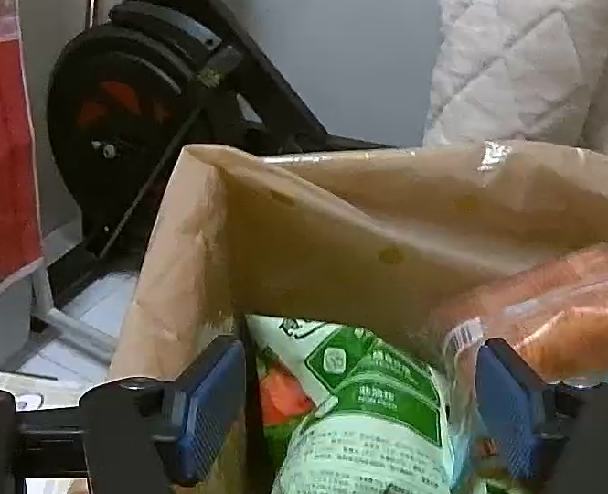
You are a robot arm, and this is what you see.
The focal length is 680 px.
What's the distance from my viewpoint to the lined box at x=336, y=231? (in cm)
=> The camera is 28.9 cm from the lined box at x=336, y=231.
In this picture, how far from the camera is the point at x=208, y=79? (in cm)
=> 109.2 cm or so.
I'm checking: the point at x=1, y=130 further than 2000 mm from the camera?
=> No.
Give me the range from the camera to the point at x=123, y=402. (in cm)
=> 9.8 cm from the camera.
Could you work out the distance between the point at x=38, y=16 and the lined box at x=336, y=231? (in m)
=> Around 1.297 m, point to point.
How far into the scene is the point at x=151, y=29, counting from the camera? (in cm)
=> Maybe 111.8 cm.
